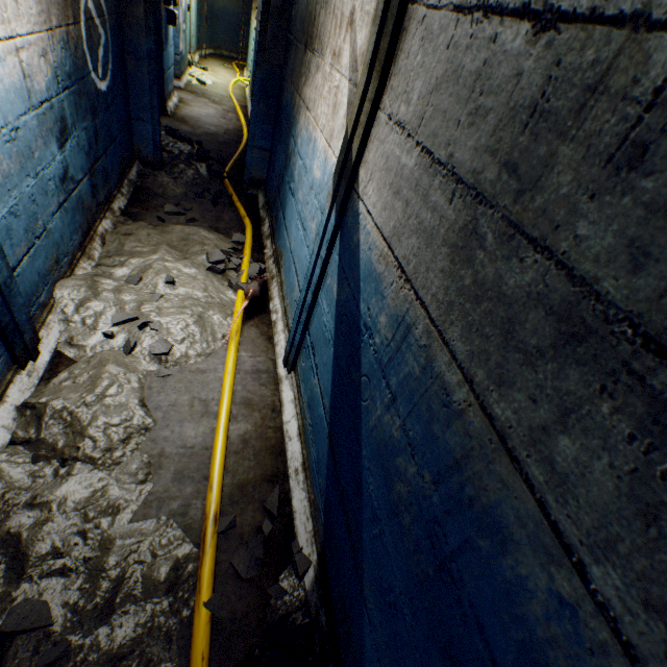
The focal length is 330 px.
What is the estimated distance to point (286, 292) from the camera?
9.95ft

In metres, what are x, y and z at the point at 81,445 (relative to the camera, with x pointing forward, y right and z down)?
(1.88, -1.42, 0.63)

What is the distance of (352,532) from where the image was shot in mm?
1409

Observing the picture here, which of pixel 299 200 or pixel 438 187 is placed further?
pixel 299 200

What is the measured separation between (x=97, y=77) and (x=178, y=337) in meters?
2.51

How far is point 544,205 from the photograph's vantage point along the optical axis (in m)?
0.67

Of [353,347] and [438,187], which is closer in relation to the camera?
[438,187]

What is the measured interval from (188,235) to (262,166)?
6.12 feet

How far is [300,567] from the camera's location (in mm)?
1735

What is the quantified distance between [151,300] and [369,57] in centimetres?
235

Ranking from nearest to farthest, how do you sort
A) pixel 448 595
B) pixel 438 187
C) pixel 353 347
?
pixel 448 595
pixel 438 187
pixel 353 347

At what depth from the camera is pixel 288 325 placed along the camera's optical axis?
2.86 m

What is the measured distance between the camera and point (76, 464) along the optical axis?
5.97ft

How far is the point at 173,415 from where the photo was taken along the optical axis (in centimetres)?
222

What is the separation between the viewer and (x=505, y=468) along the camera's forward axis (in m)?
0.71

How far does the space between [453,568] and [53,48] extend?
3.55 meters

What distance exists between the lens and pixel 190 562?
1.67 meters

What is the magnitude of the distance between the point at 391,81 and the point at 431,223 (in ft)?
2.41

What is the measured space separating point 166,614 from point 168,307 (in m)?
2.01

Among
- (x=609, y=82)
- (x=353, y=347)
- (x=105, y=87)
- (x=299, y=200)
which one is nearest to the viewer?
(x=609, y=82)

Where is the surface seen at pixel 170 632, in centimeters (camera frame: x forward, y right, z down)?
(149, -73, 134)

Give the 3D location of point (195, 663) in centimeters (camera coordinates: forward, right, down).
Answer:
(141, -58, 140)

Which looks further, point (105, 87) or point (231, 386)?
point (105, 87)
